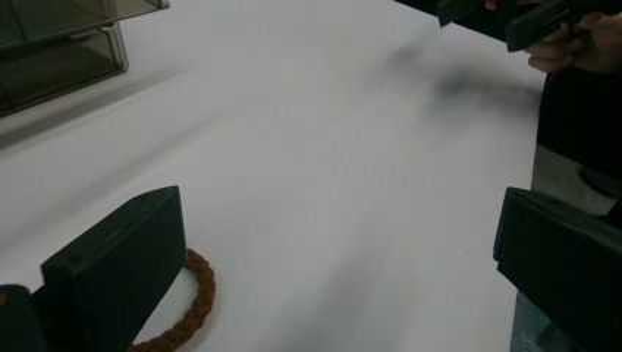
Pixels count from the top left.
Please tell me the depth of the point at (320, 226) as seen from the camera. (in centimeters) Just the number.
19

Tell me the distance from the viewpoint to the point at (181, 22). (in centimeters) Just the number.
33

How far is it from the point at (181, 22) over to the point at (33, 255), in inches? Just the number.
11

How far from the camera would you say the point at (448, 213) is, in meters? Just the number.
0.22

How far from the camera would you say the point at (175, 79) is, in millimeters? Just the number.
264

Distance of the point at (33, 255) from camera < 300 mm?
Yep.

